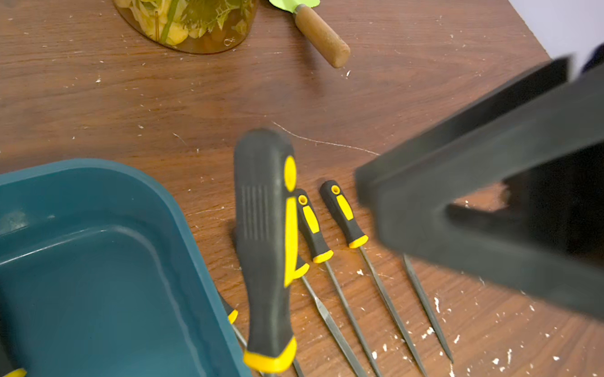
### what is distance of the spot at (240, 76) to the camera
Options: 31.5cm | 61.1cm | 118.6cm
31.5cm

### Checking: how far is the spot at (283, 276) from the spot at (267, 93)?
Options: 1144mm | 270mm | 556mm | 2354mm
270mm

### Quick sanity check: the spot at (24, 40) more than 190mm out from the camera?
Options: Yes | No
Yes

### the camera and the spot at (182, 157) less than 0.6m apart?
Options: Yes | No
Yes

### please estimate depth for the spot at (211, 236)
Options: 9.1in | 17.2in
9.1in

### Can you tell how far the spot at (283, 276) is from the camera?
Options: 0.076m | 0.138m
0.076m

